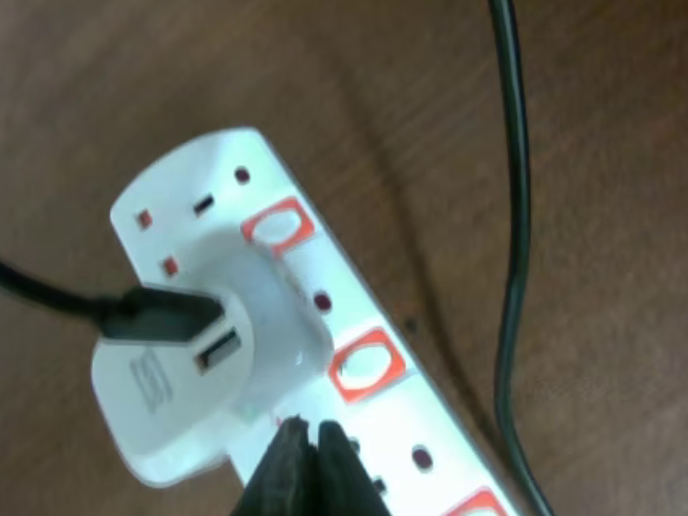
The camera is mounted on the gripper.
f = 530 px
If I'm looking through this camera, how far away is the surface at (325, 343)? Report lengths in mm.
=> About 152 mm.
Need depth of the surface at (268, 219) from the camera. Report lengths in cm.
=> Approximately 17.6 cm.
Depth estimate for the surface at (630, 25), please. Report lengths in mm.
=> 183 mm, roughly.
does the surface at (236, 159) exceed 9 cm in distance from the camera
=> Yes.
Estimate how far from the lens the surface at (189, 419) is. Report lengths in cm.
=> Roughly 13.4 cm from the viewpoint.
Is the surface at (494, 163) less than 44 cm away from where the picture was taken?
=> Yes.
